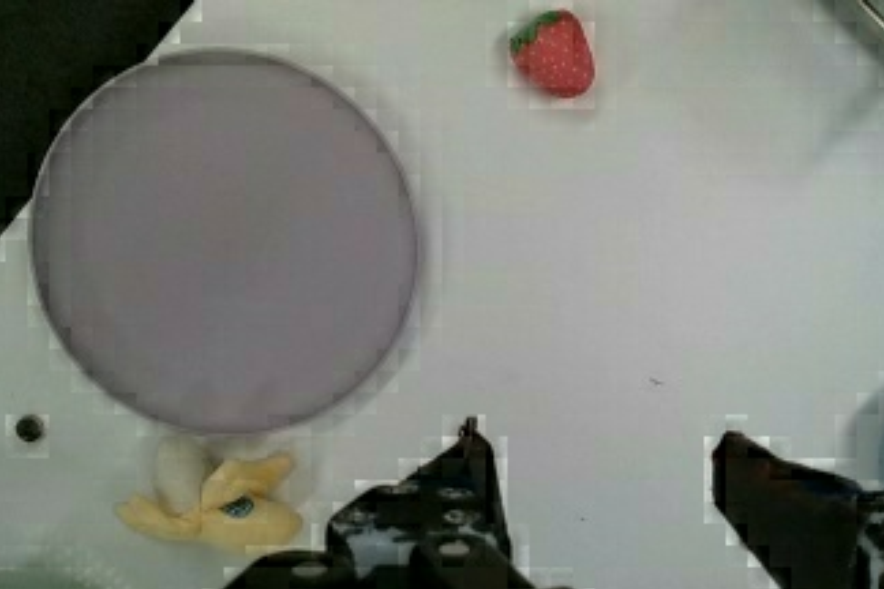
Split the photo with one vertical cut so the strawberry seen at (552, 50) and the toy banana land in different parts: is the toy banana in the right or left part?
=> left
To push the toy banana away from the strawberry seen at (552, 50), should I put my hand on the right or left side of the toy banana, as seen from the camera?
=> right
